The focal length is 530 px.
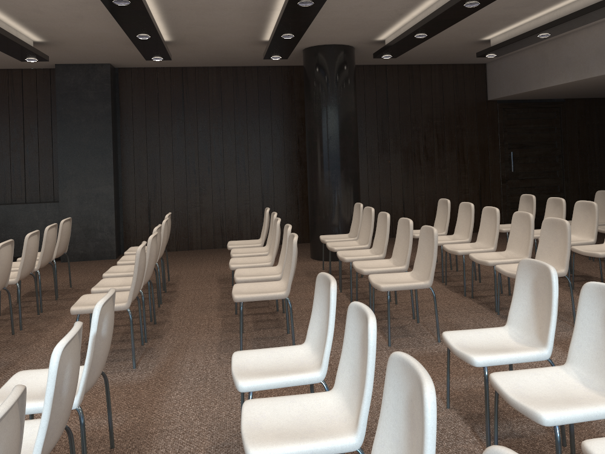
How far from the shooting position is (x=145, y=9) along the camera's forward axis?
457cm

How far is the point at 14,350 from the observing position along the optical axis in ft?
15.3

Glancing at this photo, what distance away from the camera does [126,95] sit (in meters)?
8.73

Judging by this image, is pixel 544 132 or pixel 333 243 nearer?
pixel 333 243

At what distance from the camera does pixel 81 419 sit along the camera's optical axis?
255 centimetres

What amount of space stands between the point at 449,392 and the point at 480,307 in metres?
1.97

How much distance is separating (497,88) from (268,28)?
4.97 m

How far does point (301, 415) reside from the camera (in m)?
2.37

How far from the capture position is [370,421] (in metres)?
3.26

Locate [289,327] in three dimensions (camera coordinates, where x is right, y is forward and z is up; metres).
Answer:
(-0.12, 4.80, -0.87)

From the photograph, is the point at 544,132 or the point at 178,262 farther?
the point at 544,132

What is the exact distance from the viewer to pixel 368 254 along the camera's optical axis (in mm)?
5859

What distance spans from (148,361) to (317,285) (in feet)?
6.22

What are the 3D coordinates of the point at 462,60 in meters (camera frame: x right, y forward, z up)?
(2.86, 9.16, 2.96)

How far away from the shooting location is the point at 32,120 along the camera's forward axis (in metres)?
8.56

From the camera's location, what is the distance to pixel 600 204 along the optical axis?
7.61m

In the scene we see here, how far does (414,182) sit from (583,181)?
3.40m

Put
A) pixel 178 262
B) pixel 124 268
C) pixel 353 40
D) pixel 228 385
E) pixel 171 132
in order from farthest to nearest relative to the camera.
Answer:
1. pixel 171 132
2. pixel 178 262
3. pixel 353 40
4. pixel 124 268
5. pixel 228 385

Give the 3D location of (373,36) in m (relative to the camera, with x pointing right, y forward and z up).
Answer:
(0.98, 7.00, 2.60)

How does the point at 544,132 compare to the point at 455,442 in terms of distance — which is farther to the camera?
the point at 544,132

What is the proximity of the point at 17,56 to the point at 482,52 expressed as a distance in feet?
20.7

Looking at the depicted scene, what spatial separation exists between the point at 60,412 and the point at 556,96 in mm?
9721

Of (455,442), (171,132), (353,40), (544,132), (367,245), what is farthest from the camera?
(544,132)
